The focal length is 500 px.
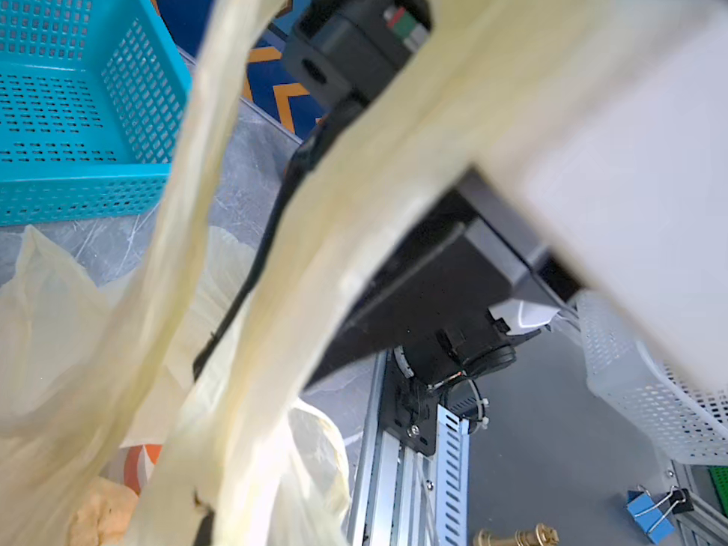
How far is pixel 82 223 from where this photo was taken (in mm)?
424

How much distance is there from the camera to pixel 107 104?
0.51 meters

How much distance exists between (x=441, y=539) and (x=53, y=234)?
46.0cm

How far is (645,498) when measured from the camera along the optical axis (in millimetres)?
798

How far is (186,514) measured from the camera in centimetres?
9.7

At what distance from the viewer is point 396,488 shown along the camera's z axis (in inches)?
21.01

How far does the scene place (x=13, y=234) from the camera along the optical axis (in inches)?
14.71

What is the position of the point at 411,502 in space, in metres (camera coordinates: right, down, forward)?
(0.040, 0.212, 0.533)

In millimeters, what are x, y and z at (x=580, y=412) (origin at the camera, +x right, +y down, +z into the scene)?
(292, 185, 829)

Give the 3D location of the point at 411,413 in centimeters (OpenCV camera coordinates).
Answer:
(4.5, 14.3, 58.7)

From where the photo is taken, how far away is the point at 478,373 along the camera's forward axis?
57.5 cm

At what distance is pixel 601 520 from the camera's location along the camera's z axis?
0.73 m

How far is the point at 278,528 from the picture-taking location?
0.17 meters

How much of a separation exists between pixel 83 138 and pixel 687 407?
0.89 metres
